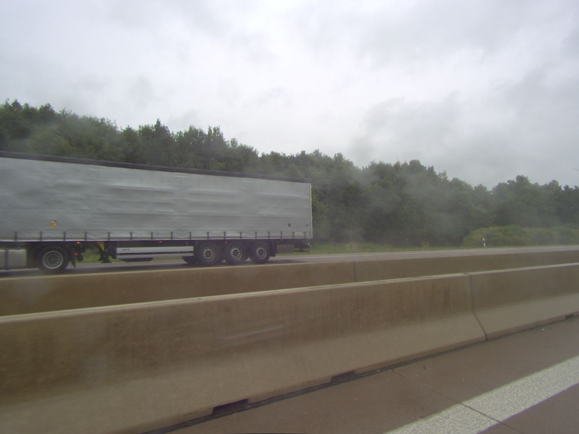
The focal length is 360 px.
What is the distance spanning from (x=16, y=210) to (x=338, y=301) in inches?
494

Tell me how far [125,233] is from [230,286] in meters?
9.64

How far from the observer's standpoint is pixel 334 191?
748 inches

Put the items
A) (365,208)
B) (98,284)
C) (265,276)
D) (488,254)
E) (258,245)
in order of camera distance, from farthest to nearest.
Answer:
(365,208) > (258,245) > (488,254) > (265,276) > (98,284)

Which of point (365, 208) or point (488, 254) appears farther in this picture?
point (365, 208)

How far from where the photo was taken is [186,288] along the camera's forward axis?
501 cm

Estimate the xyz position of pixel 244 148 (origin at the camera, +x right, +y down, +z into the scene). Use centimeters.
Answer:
(-860, -1242, 6644)

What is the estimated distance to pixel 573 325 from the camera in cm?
565

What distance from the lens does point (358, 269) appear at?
22.8 feet

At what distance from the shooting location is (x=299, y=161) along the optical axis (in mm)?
69266

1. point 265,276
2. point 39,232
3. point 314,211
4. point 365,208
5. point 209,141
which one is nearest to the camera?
point 265,276

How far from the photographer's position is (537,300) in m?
5.78

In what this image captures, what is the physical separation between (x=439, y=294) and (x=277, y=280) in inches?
97.0

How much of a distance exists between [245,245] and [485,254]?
9654 mm

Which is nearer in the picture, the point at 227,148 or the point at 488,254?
the point at 488,254

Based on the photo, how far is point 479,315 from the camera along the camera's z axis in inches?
191

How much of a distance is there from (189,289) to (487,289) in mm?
4233

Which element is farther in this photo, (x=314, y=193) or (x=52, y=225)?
(x=314, y=193)

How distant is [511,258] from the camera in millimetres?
10106

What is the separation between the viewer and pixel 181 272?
500cm

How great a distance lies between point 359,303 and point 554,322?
396 centimetres

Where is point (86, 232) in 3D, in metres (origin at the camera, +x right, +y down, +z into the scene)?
(-7.37, 0.55, 12.57)

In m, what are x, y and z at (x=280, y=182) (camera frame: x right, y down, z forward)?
(-0.43, -1.61, 17.19)
